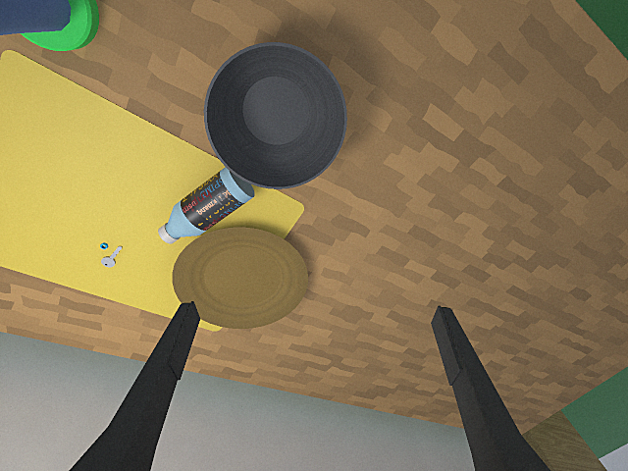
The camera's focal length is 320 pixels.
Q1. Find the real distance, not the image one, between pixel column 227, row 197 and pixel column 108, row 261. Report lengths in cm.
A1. 25.7

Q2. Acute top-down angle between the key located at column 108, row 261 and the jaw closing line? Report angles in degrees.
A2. 54

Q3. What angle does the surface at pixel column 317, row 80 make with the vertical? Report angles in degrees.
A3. 36

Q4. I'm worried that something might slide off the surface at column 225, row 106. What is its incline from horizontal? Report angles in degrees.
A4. 52

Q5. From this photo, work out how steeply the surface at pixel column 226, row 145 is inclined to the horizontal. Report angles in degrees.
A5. 65

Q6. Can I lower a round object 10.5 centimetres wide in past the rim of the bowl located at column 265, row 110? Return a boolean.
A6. True

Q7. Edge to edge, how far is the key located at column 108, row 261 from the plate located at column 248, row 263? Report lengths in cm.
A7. 8.5

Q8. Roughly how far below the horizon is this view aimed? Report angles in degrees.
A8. 56

